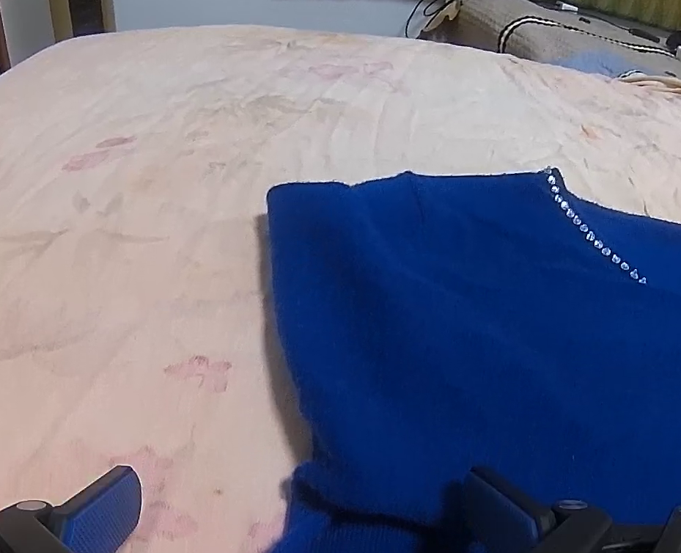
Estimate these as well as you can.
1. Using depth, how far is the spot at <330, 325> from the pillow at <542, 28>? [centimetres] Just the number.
90.8
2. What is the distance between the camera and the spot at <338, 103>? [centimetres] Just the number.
39.4
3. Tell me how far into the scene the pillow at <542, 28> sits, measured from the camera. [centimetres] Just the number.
87.9
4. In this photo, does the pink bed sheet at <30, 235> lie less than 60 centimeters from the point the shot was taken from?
yep
